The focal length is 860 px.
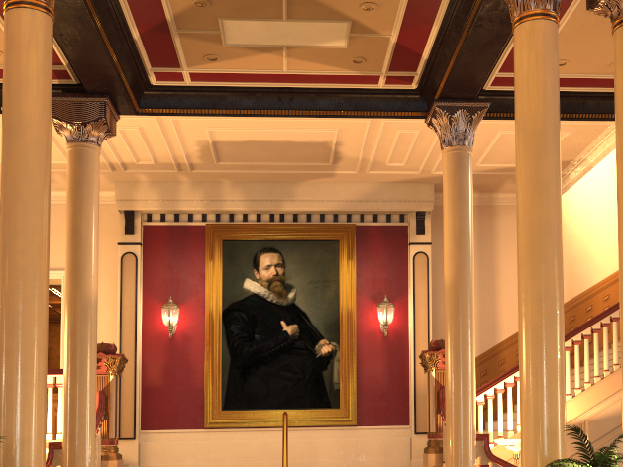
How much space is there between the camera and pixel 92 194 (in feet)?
32.7

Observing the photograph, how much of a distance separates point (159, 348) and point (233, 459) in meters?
2.23

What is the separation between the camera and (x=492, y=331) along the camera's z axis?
585 inches

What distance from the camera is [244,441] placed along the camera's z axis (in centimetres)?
1406

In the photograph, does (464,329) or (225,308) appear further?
(225,308)

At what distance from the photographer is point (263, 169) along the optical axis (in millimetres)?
14048

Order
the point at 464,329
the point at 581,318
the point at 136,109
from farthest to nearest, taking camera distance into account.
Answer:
the point at 581,318
the point at 136,109
the point at 464,329

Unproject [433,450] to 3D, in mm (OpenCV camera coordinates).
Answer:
(1565, 2720, 10526)

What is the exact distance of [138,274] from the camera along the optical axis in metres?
14.6

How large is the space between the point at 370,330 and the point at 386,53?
6026mm

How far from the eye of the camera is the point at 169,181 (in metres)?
14.7

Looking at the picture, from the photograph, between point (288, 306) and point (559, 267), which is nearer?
point (559, 267)

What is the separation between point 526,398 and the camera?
643cm

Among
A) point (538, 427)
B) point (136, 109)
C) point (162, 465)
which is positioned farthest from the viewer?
point (162, 465)

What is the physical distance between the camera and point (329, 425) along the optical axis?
14183 millimetres

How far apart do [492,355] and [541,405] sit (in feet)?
28.1

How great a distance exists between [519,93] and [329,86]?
3.84 m

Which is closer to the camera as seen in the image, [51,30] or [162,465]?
[51,30]

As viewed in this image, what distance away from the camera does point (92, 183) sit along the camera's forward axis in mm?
9989

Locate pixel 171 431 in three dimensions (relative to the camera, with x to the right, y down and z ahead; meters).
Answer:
(-2.28, 3.28, 14.09)

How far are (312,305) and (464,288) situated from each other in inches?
204

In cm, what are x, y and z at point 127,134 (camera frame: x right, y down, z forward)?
(-256, -133, 1248)

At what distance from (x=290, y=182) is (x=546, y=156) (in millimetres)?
8235
